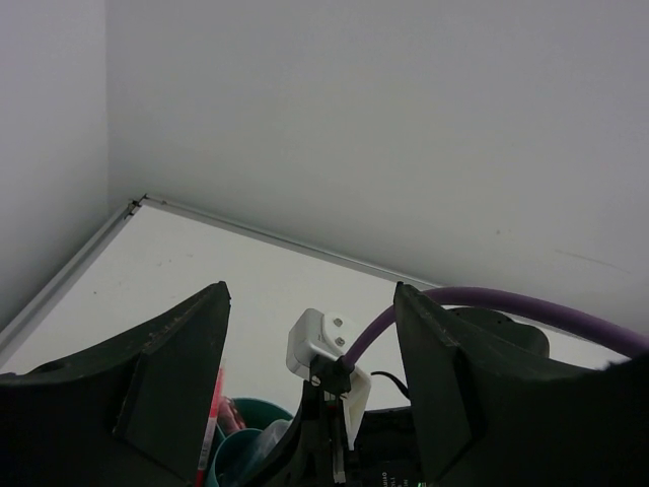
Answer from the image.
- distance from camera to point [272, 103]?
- ~66.2 cm.
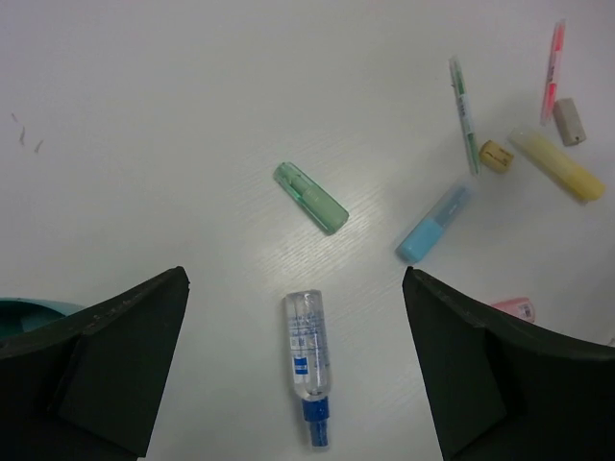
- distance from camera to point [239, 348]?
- ~33.3 cm.
